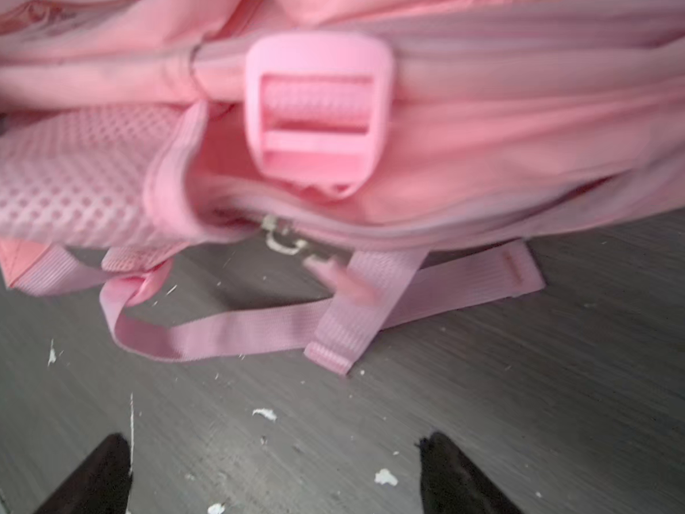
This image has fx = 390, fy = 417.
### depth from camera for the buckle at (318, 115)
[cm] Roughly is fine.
9cm

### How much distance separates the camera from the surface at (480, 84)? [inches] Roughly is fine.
4in

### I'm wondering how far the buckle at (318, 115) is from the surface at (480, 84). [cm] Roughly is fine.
4cm

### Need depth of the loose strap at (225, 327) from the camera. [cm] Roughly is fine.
26cm

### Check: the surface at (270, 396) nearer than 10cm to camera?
no

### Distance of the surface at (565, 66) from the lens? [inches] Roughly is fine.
4in

